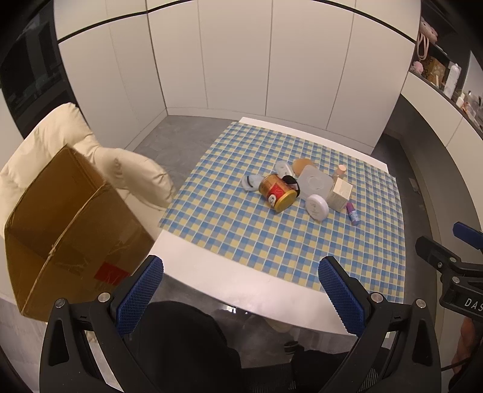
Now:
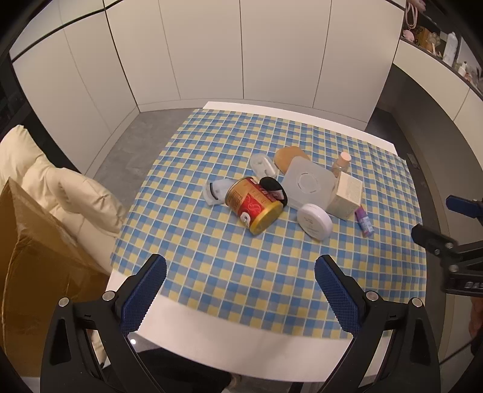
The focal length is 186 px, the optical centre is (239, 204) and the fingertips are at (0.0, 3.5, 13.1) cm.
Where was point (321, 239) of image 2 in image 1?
[321, 220]
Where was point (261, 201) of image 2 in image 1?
[284, 188]
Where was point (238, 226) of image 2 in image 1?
[264, 206]
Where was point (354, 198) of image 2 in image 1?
[345, 195]
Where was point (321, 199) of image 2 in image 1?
[322, 194]
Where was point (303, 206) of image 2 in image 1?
[310, 196]
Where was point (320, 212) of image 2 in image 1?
[321, 200]
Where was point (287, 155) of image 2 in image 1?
[301, 164]
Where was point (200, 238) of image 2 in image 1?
[238, 211]
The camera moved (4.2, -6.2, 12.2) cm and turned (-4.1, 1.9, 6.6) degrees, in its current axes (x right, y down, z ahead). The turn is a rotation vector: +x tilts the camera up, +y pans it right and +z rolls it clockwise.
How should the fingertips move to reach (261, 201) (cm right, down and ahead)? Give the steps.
Same point in image 1: (284, 188)
Lens distortion: small
With the camera's turn undone = (284, 188) rotated by (4.1, -1.9, -6.6) degrees = (275, 170)
Disparity in y = 170 − 201 = -31 px
Pixels from centre = 170 − 204 = -34 px
Depth = (focal length × move down − pixels from centre × move ahead) ÷ disparity = (186 × (-6.2) − (-34) × 12.2) ÷ (-31) = (-1153.2 − (-414.8)) ÷ (-31) = -738.4 ÷ (-31) = 23.8 cm
Right of the camera = (x − centre x) × depth ÷ focal length = (261 − 239) × 23.8 ÷ 186 = 2.8 cm
Down from the camera = (y − centre y) × depth ÷ focal length = (201 − 204) × 23.8 ÷ 186 = -0.4 cm
Offset = (right, down, depth) − fingertips = (2.8, -0.4, 23.8) − (0.0, 3.5, 13.1) = (2.8, -3.9, 10.7) cm
Between the fingers? no
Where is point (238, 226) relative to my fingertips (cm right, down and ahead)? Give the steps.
Same point in image 1: (264, 206)
Lens distortion: small
With the camera's turn undone = (264, 206) rotated by (4.1, -1.9, -6.6) degrees = (257, 190)
Disparity in y = 190 − 226 = -36 px
Pixels from centre = 190 − 204 = -14 px
Depth = (focal length × move down − pixels from centre × move ahead) ÷ disparity = (186 × (-6.2) − (-14) × 12.2) ÷ (-36) = (-1153.2 − (-170.8)) ÷ (-36) = -982.4 ÷ (-36) = 27.3 cm
Right of the camera = (x − centre x) × depth ÷ focal length = (238 − 239) × 27.3 ÷ 186 = -0.1 cm
Down from the camera = (y − centre y) × depth ÷ focal length = (226 − 204) × 27.3 ÷ 186 = 3.2 cm
Offset = (right, down, depth) − fingertips = (-0.1, 3.2, 27.3) − (0.0, 3.5, 13.1) = (-0.1, -0.3, 14.2) cm
Between the fingers? no
